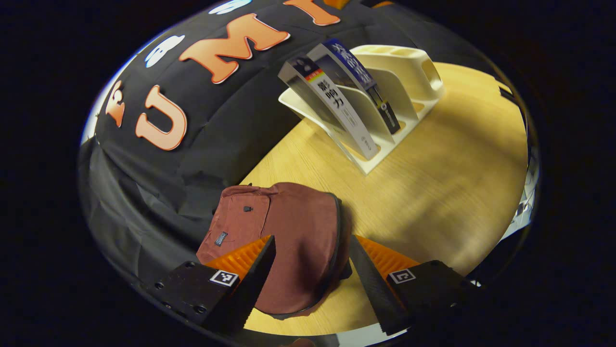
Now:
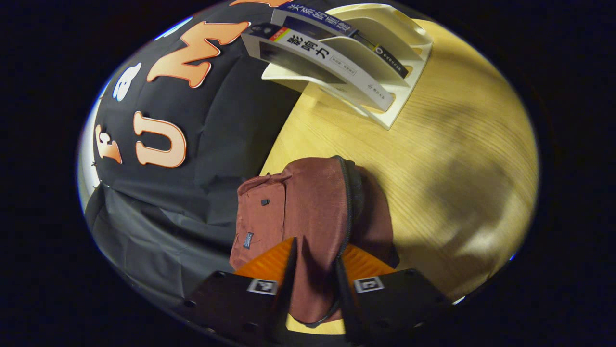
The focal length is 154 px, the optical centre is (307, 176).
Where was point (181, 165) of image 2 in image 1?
[172, 150]
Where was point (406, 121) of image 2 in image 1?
[381, 173]
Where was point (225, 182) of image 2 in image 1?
[207, 180]
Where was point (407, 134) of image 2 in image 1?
[380, 183]
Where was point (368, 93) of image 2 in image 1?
[359, 143]
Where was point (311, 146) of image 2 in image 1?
[297, 172]
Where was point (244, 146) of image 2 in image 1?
[236, 153]
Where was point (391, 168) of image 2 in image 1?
[358, 207]
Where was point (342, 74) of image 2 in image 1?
[345, 124]
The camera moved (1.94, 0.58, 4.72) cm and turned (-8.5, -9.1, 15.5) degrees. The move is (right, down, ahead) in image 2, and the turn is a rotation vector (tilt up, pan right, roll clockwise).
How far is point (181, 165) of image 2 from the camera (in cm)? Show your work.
In image 1: (172, 150)
Lens distortion: too large to triangulate
Estimated depth ≈ 53.8 cm
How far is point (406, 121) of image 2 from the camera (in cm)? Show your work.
In image 1: (381, 173)
Lens distortion: too large to triangulate
Estimated depth ≈ 18.0 cm
